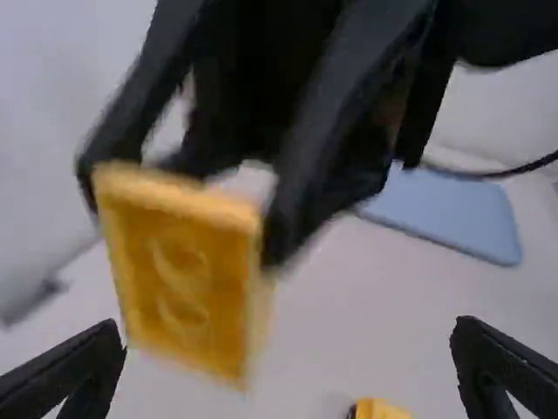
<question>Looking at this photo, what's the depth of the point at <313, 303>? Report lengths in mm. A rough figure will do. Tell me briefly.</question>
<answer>Roughly 406 mm.</answer>
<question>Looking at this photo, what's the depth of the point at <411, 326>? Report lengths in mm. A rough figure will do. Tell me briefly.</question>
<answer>Roughly 398 mm.</answer>
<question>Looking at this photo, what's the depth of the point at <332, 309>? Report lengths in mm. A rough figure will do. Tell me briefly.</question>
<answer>Roughly 402 mm.</answer>
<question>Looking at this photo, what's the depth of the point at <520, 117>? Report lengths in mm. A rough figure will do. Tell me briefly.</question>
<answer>Roughly 826 mm.</answer>
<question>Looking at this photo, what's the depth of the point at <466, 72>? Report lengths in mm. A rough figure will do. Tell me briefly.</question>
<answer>Roughly 819 mm.</answer>
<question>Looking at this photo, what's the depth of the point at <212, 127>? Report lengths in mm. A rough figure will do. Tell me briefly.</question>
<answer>Roughly 117 mm.</answer>
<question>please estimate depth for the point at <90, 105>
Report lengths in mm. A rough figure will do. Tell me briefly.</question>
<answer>392 mm, roughly.</answer>
